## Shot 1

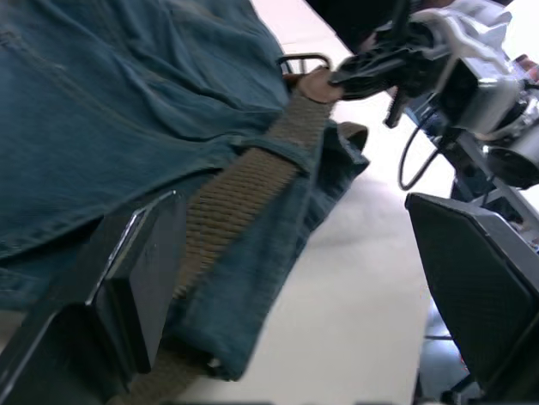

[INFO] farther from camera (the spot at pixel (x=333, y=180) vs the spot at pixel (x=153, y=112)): The spot at pixel (x=333, y=180)
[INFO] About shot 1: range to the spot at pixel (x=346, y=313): 29.6 centimeters
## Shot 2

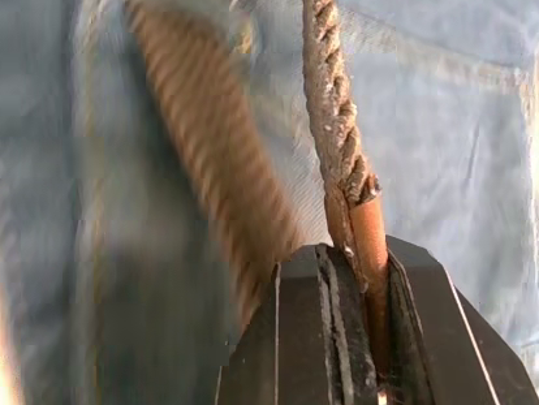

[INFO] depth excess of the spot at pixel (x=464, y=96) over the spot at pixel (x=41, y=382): 13.8 centimeters
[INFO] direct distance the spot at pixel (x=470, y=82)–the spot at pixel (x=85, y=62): 19.1 centimeters
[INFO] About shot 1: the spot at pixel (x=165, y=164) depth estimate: 24.9 centimeters
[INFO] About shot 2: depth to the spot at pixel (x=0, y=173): 11.3 centimeters
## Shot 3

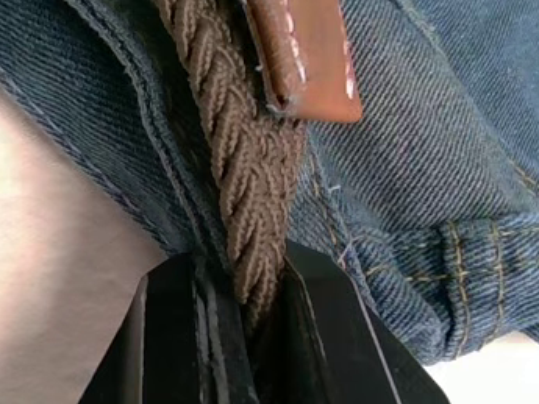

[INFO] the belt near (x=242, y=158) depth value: 7.8 centimeters
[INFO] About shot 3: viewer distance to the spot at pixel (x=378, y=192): 11.6 centimeters
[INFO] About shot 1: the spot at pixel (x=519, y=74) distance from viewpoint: 26.3 centimeters
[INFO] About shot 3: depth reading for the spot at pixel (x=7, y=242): 9.3 centimeters
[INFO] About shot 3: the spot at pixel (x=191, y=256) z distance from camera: 8.1 centimeters
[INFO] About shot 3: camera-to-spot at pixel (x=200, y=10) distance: 7.9 centimeters
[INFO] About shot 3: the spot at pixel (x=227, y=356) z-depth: 6.8 centimeters
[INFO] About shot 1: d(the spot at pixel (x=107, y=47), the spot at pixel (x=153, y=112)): 7.3 centimeters
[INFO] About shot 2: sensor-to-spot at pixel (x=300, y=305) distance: 7.0 centimeters
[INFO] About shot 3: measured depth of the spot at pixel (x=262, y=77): 7.8 centimeters
